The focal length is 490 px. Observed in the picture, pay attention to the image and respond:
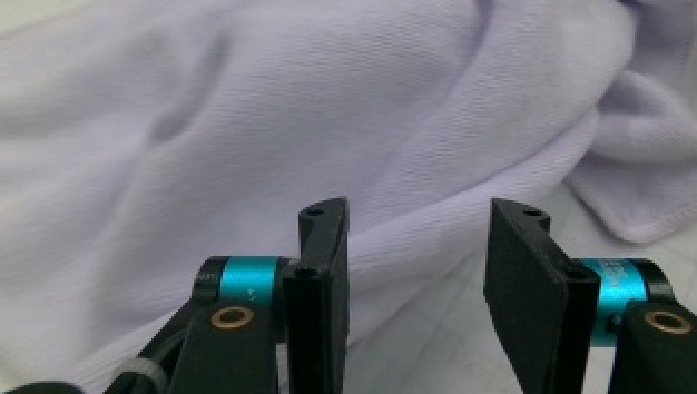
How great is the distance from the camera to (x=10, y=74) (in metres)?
0.229

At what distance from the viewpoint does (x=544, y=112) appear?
6.55 inches

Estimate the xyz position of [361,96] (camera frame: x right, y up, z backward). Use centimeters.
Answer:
(0.5, 3.2, -15.9)

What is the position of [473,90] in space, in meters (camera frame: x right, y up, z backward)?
(0.042, 0.036, -0.162)

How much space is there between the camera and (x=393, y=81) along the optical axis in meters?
0.161

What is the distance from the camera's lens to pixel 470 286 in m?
0.173

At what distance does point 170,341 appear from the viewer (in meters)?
0.073

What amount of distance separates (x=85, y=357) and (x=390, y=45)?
139 mm

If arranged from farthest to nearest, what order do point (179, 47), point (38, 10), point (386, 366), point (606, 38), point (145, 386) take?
point (38, 10)
point (179, 47)
point (606, 38)
point (386, 366)
point (145, 386)

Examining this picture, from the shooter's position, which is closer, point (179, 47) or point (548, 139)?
point (548, 139)

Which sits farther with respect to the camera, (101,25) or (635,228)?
(101,25)

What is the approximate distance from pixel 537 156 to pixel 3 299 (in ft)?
0.625

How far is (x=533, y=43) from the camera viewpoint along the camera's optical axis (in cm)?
16.4

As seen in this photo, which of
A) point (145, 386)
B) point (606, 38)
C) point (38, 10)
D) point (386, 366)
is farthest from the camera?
point (38, 10)

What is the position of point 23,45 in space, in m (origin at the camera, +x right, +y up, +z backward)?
(-0.155, 0.072, -0.240)

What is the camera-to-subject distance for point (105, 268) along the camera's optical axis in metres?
0.160

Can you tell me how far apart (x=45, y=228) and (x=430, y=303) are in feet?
0.476

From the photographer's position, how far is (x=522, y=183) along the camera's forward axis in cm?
16.1

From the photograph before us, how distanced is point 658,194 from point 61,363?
0.231 m

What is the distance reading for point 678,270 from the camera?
0.177m

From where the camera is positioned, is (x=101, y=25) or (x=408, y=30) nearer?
(x=408, y=30)

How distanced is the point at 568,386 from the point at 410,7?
12.9cm
